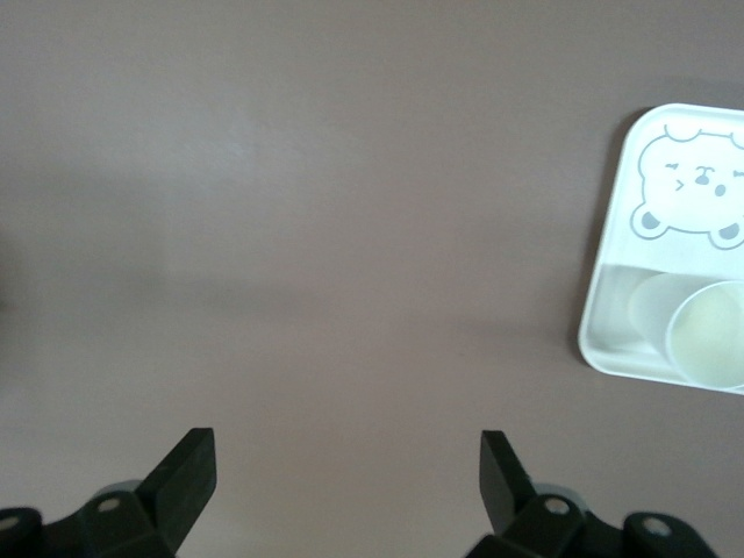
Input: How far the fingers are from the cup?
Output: 26.5 cm
